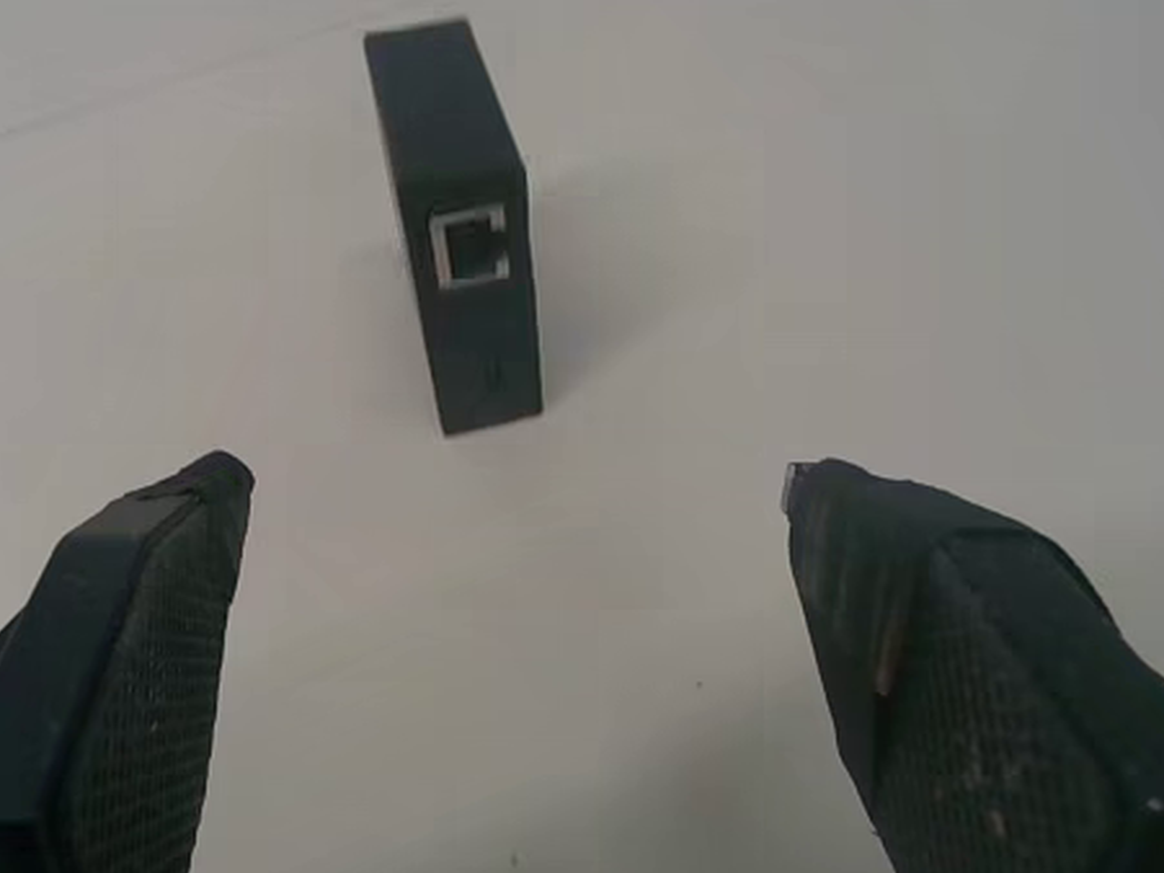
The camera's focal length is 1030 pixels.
Operator: Let's figure out how wide the small black box at (452, 158) is. Use mm. Roughly is fine. Return JSON.
Robot: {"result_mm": 18}
Operator: Give me the longest visible dimension of the small black box at (452, 158). Use mm. Roughly is fine. Return JSON.
Robot: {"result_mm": 67}
Operator: Please report the distance between the lens and the small black box at (452, 158). Use mm. Roughly is fine. Return JSON.
Robot: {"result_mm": 144}
